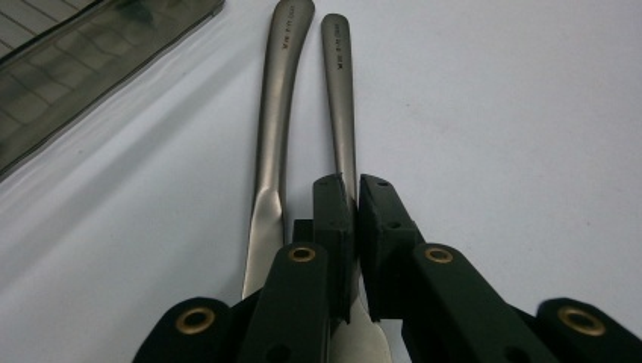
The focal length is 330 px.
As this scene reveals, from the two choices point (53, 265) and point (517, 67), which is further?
point (517, 67)

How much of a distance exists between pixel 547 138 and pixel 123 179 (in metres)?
0.169

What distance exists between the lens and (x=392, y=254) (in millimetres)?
76

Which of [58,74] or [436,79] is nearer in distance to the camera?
[58,74]

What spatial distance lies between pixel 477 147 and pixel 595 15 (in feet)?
0.414

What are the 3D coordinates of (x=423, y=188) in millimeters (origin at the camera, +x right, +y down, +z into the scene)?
(38, 3, 123)

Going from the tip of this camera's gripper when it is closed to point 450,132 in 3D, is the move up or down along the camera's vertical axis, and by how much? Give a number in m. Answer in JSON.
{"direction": "up", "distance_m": 0.028}

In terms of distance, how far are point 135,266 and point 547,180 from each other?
0.153 m

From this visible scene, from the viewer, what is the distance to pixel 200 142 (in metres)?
0.124

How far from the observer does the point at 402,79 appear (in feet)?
0.481

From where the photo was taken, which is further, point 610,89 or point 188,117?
point 610,89

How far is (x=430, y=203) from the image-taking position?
12.1 centimetres

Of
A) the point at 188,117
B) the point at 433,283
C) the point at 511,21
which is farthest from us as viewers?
the point at 511,21

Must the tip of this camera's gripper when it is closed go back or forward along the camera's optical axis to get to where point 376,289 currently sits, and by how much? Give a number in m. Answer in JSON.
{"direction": "back", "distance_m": 0.034}

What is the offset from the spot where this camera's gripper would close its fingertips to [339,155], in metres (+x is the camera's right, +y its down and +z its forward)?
(-0.003, -0.017, 0.006)

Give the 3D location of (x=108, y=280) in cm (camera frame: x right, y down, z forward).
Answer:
(-6.5, 3.0, 10.0)

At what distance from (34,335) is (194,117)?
83mm

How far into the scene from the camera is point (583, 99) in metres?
0.152

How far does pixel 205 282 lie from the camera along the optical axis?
102mm

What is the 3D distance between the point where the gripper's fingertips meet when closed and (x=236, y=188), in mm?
40

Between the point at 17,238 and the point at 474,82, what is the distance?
18.4cm

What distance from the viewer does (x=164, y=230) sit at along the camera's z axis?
4.24 inches

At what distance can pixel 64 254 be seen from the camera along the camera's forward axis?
0.102m

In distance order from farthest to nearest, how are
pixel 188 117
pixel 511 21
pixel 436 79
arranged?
1. pixel 511 21
2. pixel 436 79
3. pixel 188 117

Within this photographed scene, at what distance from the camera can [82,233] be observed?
10.5 centimetres

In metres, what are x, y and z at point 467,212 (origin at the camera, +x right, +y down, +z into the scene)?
(0.054, 0.011, 0.120)

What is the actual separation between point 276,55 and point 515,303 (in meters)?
0.128
